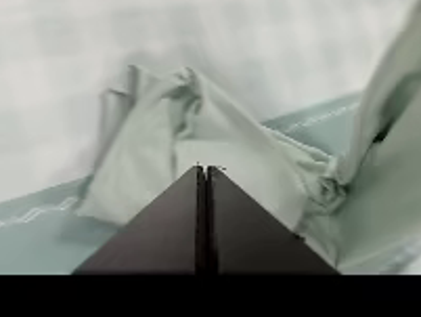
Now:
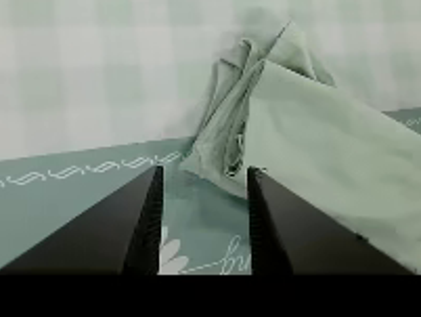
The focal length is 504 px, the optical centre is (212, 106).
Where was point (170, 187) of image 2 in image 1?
[71, 236]
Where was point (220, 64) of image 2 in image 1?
[109, 94]
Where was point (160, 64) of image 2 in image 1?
[41, 104]
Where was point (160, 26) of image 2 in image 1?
[35, 63]
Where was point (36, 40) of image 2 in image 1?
out of view
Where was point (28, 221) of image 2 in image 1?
out of view
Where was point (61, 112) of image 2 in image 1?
out of view
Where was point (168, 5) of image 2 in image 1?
[42, 38]
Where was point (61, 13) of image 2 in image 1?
out of view
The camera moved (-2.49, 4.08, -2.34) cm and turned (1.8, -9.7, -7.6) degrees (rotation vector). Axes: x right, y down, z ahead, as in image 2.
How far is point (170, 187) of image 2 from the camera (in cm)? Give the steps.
In image 1: (71, 236)
Lens distortion: small
Corrected for the turn = (71, 236) rotated by (-1.8, 9.7, 7.6) degrees = (142, 234)
Shift in y = 234 - 187 = 47 px
Pixels from centre = 234 - 106 = 128 px
Depth = (focal length · move down - pixels from centre · move ahead) / shift = (504 · 4.08 - 128 · (-2.34)) / 47 = (2056.32 - (-299.52)) / 47 = 2355.84 / 47 = 50.1 cm
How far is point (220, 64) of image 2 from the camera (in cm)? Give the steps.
In image 1: (109, 94)
Lens distortion: small
Corrected for the turn = (109, 94) rotated by (-1.8, 9.7, 7.6) degrees = (197, 102)
Shift in y = 102 - 64 = 38 px
Pixels from centre = 102 - 106 = -4 px
Depth = (focal length · move down - pixels from centre · move ahead) / shift = (504 · 4.08 - (-4) · (-2.34)) / 38 = (2056.32 - 9.36) / 38 = 2046.96 / 38 = 53.9 cm
